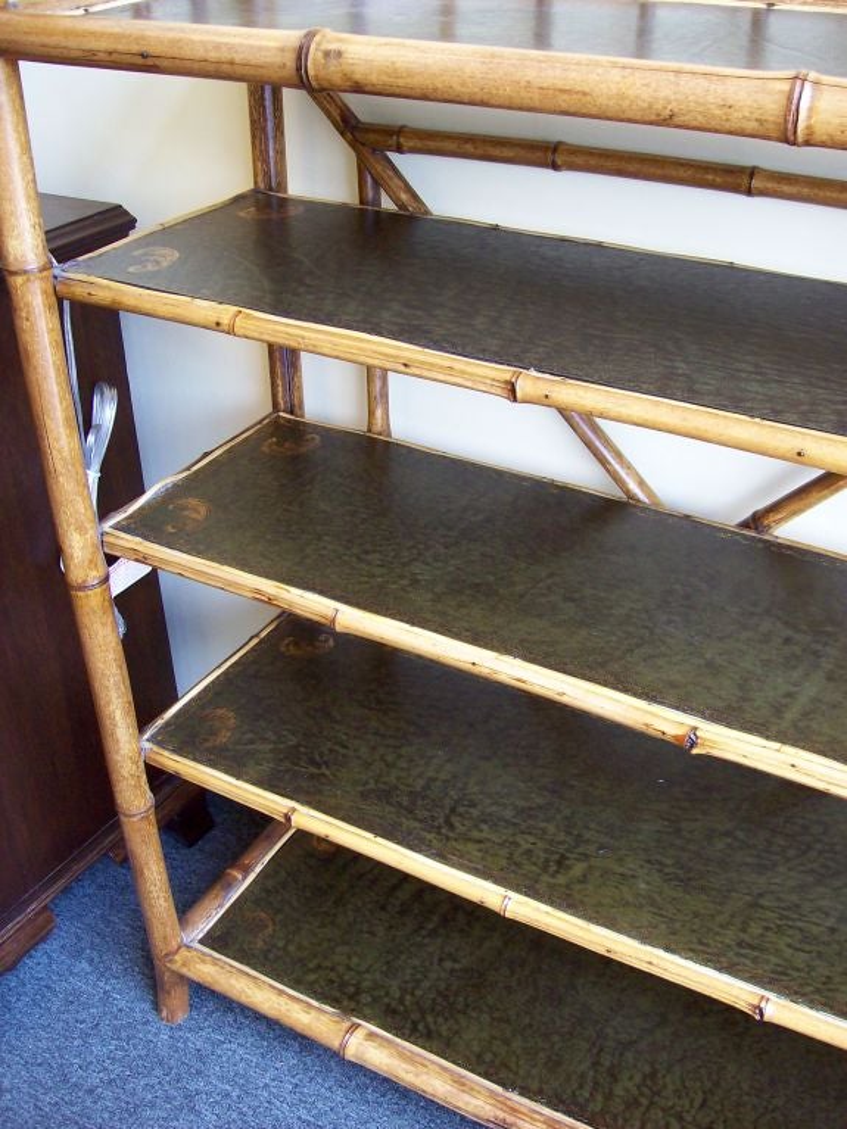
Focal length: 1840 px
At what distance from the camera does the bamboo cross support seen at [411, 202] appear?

The scene depth at the bamboo cross support seen at [411, 202] is 1.68 metres.

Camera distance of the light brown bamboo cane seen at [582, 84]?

From the lens, the light brown bamboo cane seen at [582, 84] is about 1.18 metres away.

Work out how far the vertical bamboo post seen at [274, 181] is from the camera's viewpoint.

The camera is separated from the vertical bamboo post seen at [274, 181] by 1.72 metres.

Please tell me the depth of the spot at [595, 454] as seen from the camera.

The range from the camera to the spot at [595, 454] is 1.67 metres.

